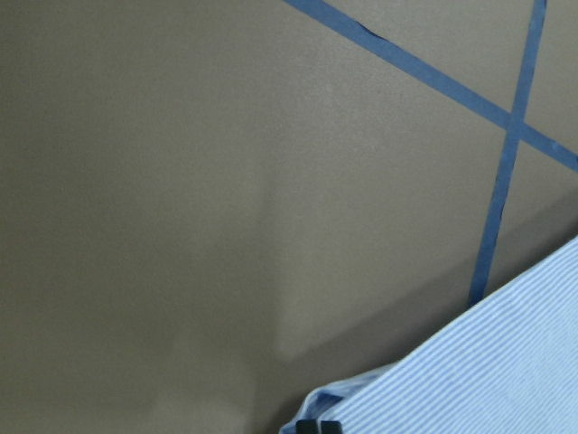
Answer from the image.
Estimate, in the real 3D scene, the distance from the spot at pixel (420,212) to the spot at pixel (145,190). 0.125 m
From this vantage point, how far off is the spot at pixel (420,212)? 0.202 m
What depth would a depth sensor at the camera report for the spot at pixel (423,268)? 0.201 m
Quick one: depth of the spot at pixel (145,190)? 0.156 m
